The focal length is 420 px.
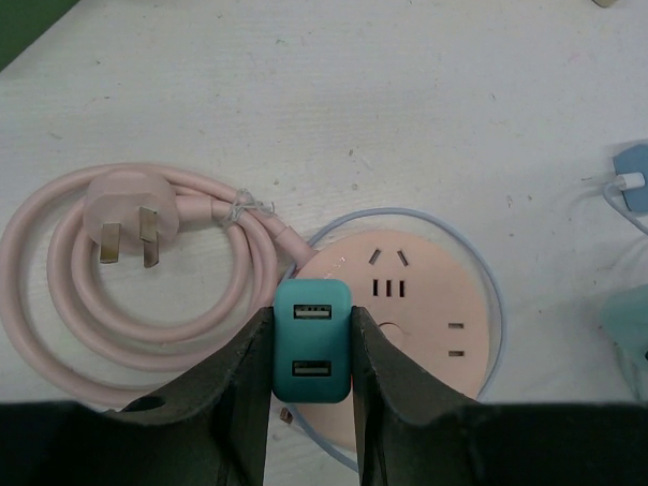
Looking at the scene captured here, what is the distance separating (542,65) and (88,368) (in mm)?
308

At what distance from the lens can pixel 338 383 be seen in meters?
0.131

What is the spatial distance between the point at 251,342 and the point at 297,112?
0.147 metres

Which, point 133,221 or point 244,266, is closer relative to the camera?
point 133,221

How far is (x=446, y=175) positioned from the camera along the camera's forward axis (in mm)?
238

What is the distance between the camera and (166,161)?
0.669 feet

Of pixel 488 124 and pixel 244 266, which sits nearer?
pixel 244 266

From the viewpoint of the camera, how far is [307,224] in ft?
0.708

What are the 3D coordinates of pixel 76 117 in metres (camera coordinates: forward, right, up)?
(0.197, -0.115, 0.058)

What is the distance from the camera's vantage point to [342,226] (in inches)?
8.67

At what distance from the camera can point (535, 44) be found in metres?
0.265

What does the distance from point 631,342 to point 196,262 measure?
9.09 inches

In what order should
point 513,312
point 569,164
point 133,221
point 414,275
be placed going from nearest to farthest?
point 133,221, point 414,275, point 513,312, point 569,164

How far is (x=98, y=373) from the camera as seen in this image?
0.610ft

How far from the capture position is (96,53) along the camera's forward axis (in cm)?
20.2

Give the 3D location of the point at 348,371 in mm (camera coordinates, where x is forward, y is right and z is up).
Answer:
(133, 8, -41)

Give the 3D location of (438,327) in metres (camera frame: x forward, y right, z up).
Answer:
(0.192, 0.053, -0.039)

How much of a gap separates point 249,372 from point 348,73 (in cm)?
18.8

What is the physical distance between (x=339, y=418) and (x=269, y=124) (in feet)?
0.480

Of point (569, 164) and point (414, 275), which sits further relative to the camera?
point (569, 164)

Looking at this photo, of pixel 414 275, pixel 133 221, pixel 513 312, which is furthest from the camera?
pixel 513 312

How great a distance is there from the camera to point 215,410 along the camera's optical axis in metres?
0.069

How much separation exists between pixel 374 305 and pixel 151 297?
10.3 centimetres
